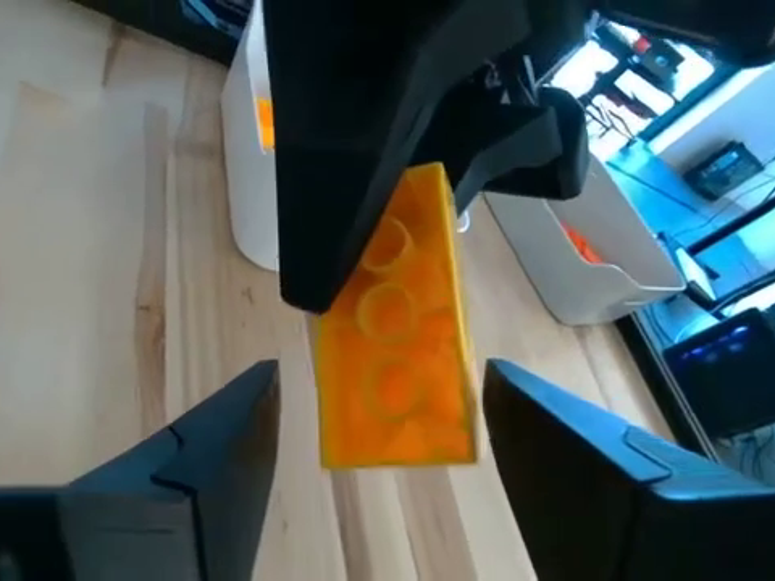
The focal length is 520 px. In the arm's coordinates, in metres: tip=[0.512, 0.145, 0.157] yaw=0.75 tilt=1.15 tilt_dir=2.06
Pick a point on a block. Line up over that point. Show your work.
Block: pixel (396, 323)
Where the gripper would land: (388, 380)
Error right in the image ≈ -0.005 m
Error up in the image ≈ 0.005 m
Image right, in the arm's axes = (cos(yaw), sin(yaw)) = (cos(0.75), sin(0.75)) = (0.732, 0.682)
Image up, in the arm's axes = (-sin(yaw), cos(yaw)) = (-0.682, 0.732)
Move = error right × image right + error up × image up = -0.005 × (0.732, 0.682) + 0.005 × (-0.682, 0.732) = (-0.007, 0.000) m
Target = tip + move = (0.512, 0.145) + (-0.007, 0.000) = (0.505, 0.145) m
Distance to move = √((-0.007)² + 0.000²) = 0.007 m
Lined up before moving (within 0.02 m)? 0.007 < 0.02, so yes
